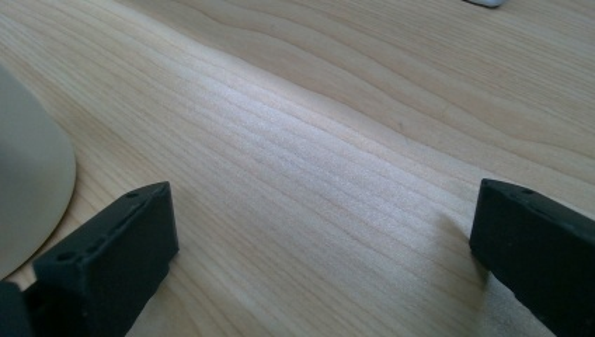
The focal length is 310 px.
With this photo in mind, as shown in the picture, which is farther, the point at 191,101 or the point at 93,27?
the point at 93,27

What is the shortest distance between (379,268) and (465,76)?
92mm

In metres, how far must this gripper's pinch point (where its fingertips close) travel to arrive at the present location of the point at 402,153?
0.033

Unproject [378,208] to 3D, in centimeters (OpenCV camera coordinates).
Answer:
(2.8, 1.4, 10.4)

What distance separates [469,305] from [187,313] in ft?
0.274

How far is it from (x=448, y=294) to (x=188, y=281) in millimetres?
79

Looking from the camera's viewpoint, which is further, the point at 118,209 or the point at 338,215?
the point at 338,215

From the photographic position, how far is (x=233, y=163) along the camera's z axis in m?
0.112

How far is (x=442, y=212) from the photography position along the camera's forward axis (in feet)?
0.339

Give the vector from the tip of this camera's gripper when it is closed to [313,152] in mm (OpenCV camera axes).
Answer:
(-3, -12, 1)

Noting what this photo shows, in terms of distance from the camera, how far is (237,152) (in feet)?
0.373

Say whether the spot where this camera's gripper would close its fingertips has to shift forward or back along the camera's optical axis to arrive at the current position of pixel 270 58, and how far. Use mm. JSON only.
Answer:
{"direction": "forward", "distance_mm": 23}

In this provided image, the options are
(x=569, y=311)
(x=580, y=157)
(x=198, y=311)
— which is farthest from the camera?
(x=580, y=157)

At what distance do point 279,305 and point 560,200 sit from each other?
102 mm

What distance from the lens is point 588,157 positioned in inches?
4.44

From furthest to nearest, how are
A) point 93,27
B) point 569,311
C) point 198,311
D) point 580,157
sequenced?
point 93,27
point 580,157
point 198,311
point 569,311

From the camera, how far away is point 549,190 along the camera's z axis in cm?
10.7

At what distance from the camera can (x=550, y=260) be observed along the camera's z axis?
0.063 metres

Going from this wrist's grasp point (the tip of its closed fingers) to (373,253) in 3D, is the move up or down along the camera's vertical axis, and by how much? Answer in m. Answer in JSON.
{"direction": "down", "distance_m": 0.021}

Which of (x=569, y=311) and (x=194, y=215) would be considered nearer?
(x=569, y=311)

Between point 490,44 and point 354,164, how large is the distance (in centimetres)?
9.3

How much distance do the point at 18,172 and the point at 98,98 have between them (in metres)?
0.053

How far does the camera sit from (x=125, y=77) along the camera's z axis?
0.131m

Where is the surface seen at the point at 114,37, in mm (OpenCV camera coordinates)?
(-86, -61, 142)

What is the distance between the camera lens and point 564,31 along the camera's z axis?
144 millimetres

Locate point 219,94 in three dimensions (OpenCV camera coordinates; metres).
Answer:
(-0.032, -0.030, 0.126)

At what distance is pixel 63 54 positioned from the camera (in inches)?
5.40
